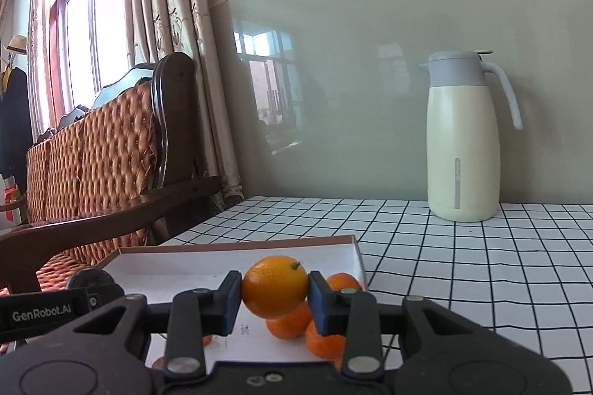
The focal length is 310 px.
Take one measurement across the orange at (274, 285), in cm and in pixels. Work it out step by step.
Real size: about 3.1 cm
Endpoints: (250, 310), (298, 262)
Size in the image = sqrt((298 - 250)^2 + (310 - 262)^2) = 68 px
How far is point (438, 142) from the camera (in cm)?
42.9
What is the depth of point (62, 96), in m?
1.57
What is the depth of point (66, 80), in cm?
153.4
